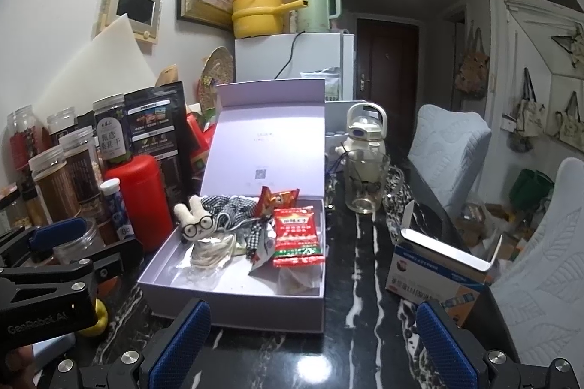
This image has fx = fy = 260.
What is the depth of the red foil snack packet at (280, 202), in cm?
41.9
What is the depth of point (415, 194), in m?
0.604
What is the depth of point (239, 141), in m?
0.479
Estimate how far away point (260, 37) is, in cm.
89.6
